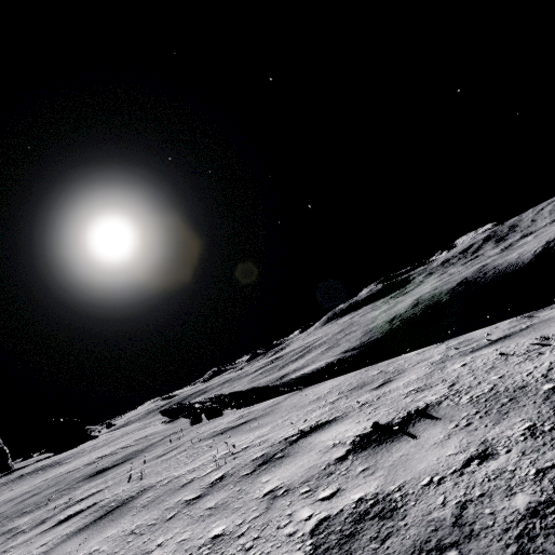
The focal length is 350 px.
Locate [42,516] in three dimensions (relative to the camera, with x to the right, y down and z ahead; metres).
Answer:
(-3.47, 3.56, 5.11)

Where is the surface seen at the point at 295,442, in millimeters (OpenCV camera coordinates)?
(147, 1348, 2771)

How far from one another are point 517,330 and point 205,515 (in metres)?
3.61

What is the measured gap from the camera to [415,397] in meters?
2.55

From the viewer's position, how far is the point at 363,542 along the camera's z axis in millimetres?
1185

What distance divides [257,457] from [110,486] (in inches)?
138

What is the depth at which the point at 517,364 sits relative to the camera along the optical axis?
225 cm

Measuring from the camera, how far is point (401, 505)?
129cm

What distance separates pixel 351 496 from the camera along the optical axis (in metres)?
1.53

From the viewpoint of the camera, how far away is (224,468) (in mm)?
2985

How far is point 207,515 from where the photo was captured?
2.10 meters

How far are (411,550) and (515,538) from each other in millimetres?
299

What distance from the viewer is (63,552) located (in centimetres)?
279

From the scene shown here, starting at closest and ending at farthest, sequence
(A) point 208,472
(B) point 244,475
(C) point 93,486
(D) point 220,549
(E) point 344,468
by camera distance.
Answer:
(D) point 220,549, (E) point 344,468, (B) point 244,475, (A) point 208,472, (C) point 93,486

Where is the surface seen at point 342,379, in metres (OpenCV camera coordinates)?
(1.14, 1.80, 5.95)

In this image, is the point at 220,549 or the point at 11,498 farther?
the point at 11,498

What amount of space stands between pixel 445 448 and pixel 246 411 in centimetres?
594

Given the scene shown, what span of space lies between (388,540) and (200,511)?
1542mm

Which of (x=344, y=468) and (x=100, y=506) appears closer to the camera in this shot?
(x=344, y=468)

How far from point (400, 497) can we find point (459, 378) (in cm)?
153

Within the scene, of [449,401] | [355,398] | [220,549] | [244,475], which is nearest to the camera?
[220,549]

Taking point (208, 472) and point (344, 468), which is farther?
point (208, 472)

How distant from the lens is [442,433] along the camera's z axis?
1700mm
